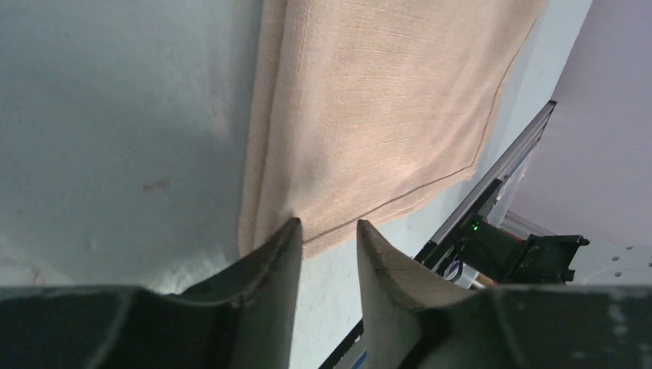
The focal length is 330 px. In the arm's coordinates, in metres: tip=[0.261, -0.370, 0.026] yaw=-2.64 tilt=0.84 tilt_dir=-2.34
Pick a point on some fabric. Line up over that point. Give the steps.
Fabric: pixel (381, 72)
Spot straight below the gripper: (309, 215)
Gap right in the image ≈ 0.046 m
Gap up in the image ≈ 0.056 m
Image right, in the arm's axes = (cos(yaw), sin(yaw)) = (cos(-2.64), sin(-2.64)) = (-0.877, -0.481)
Image up, in the arm's axes = (-sin(yaw), cos(yaw)) = (0.481, -0.877)
Move = gap right × image right + gap up × image up = 0.046 × (-0.877, -0.481) + 0.056 × (0.481, -0.877) = (-0.013, -0.071) m
Goal = tip + move = (0.261, -0.370) + (-0.013, -0.071) = (0.248, -0.441) m
Distance to move = √((-0.013)² + (-0.071)²) = 0.072 m
Lined up to begin with (within 0.02 m)? 0.072 ≥ 0.02, so no
